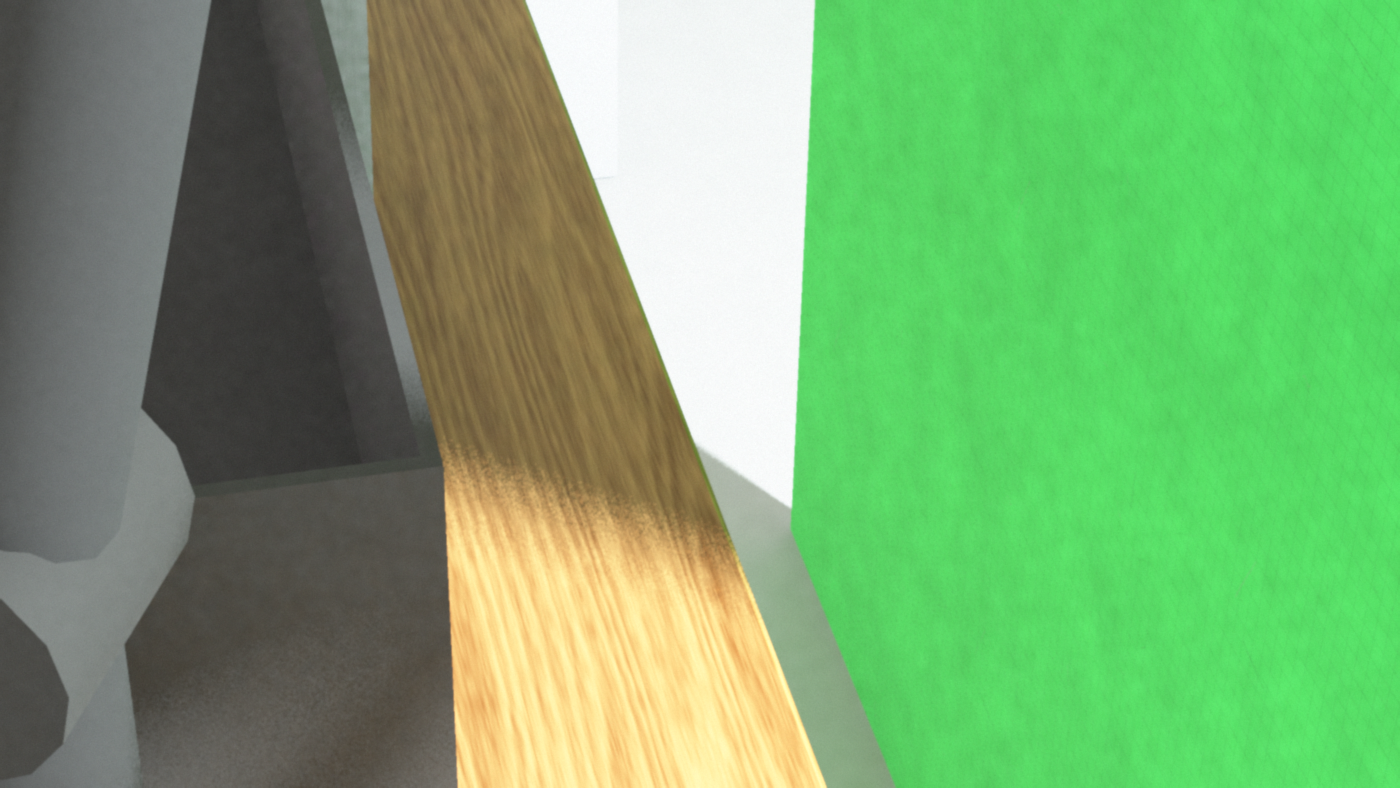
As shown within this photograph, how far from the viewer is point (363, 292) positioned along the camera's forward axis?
837 millimetres

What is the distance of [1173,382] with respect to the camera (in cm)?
137.4

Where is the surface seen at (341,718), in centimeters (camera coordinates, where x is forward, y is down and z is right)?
(77.5, 8.5, -9.3)

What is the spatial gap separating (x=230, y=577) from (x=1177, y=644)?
2.499 feet

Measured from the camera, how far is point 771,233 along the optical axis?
2.513m

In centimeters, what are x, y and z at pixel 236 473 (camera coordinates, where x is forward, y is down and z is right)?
(91.5, 2.4, -14.3)

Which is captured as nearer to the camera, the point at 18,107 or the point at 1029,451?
the point at 18,107

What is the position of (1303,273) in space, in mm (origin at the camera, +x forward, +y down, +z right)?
(1211, -49, 246)

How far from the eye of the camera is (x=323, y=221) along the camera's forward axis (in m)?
0.950

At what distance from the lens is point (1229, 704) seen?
1.356 m

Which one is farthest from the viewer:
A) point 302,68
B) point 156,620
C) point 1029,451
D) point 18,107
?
point 1029,451

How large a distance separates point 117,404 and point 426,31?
0.560 m

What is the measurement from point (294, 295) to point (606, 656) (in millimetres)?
204

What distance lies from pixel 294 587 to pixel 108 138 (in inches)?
8.77

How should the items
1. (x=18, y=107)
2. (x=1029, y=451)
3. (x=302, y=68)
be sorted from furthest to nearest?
(x=1029, y=451)
(x=302, y=68)
(x=18, y=107)

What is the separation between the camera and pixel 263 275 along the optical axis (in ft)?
3.281

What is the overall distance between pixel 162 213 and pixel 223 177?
0.483 meters

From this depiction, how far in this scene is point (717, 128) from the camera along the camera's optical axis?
264.5cm

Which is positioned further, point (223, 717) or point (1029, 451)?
point (1029, 451)

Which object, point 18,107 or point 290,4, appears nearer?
point 18,107

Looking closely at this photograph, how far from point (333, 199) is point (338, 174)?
0.030 m

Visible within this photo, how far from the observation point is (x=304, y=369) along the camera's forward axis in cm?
95.8

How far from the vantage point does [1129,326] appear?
56.02 inches
